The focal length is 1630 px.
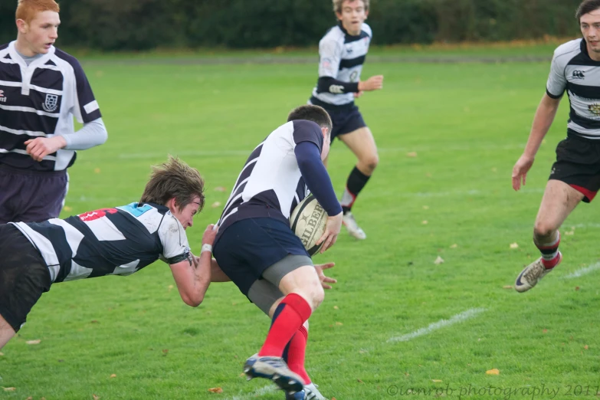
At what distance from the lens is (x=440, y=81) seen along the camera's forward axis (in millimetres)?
55969

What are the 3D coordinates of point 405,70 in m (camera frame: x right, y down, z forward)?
(4.18, -5.10, 64.50)

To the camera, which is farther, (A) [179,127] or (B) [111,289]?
(A) [179,127]

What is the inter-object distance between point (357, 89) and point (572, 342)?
25.4 feet

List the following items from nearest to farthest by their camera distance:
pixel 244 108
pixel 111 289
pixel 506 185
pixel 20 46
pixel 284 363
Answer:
pixel 284 363, pixel 20 46, pixel 111 289, pixel 506 185, pixel 244 108

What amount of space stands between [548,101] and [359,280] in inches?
137

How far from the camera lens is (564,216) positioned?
492 inches

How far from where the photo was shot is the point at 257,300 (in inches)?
389

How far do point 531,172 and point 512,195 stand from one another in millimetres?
2942

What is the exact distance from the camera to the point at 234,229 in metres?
9.48

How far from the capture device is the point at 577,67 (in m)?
12.1

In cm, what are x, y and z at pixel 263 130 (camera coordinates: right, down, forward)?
(-81, -152, 3572)

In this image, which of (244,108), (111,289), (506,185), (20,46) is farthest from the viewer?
(244,108)

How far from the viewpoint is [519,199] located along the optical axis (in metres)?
21.4

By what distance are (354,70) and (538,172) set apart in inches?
242

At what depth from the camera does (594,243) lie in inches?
661

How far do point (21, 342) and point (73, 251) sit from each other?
410cm

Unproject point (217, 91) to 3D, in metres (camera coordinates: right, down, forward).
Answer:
(-2.77, -3.63, 54.56)

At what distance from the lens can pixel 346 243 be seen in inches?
730

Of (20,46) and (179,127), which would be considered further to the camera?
(179,127)

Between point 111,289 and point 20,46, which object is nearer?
point 20,46

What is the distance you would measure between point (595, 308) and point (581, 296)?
1.96ft

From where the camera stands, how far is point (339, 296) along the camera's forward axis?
14594 millimetres
